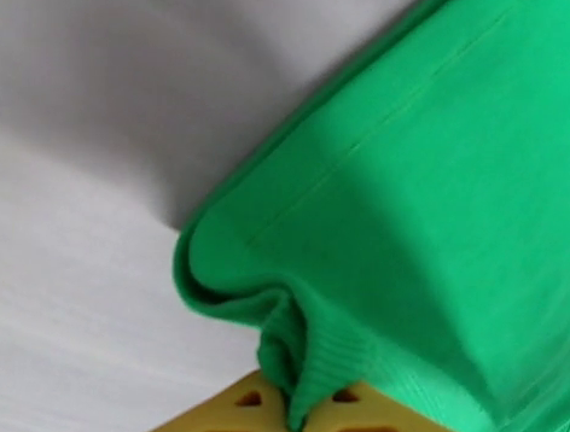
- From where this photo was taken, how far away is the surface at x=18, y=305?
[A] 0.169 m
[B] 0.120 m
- [B] 0.120 m
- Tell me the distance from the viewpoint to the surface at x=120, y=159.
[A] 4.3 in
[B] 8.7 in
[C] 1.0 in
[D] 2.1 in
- [A] 4.3 in
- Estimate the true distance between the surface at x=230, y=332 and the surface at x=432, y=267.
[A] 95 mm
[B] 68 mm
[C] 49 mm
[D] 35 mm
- [B] 68 mm
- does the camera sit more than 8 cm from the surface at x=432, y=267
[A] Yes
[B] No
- [A] Yes
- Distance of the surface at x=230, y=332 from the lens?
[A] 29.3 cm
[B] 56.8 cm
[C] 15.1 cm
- [C] 15.1 cm
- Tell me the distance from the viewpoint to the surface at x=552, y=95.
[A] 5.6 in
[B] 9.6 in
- [A] 5.6 in
